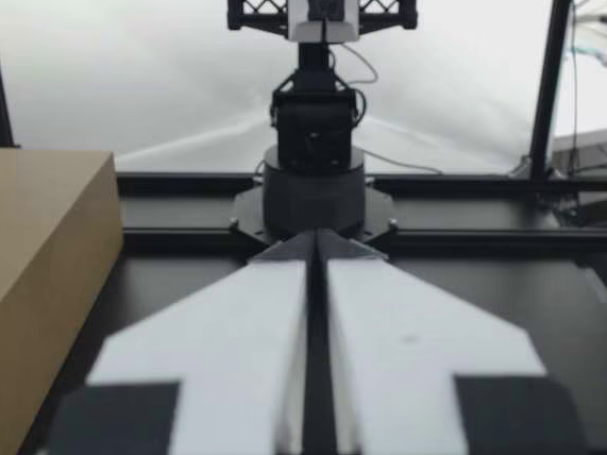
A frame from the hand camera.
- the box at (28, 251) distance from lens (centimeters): 55.4
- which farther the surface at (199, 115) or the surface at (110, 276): surface at (199, 115)
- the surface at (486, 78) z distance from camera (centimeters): 97.4
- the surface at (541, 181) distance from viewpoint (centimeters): 93.8
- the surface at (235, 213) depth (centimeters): 83.0
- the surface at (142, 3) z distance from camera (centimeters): 94.4
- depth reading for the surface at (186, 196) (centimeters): 93.3
